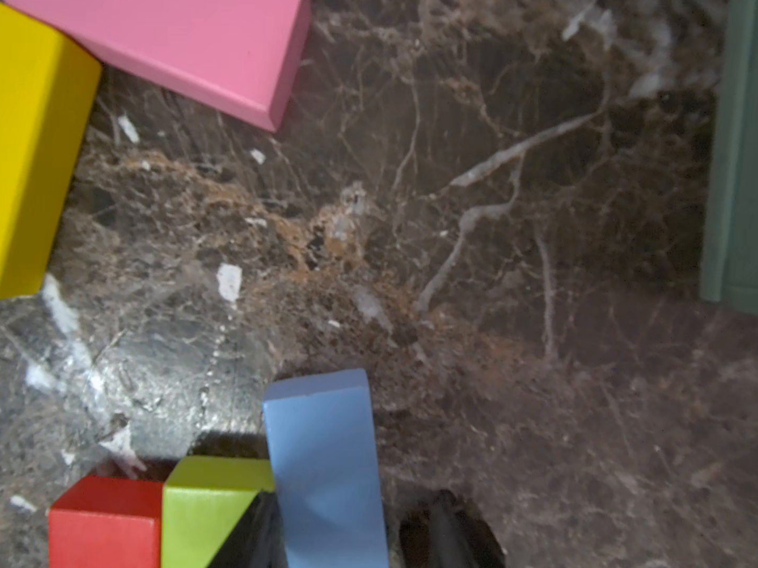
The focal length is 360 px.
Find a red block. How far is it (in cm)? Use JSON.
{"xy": [107, 514], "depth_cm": 9.5}
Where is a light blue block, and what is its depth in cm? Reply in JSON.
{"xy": [319, 415], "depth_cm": 9.2}
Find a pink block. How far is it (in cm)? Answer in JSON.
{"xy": [217, 46], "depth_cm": 7.9}
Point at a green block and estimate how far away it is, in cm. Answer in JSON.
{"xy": [210, 490], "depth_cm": 9.5}
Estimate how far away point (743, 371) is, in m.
0.115
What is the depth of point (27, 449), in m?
0.106
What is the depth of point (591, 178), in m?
0.103
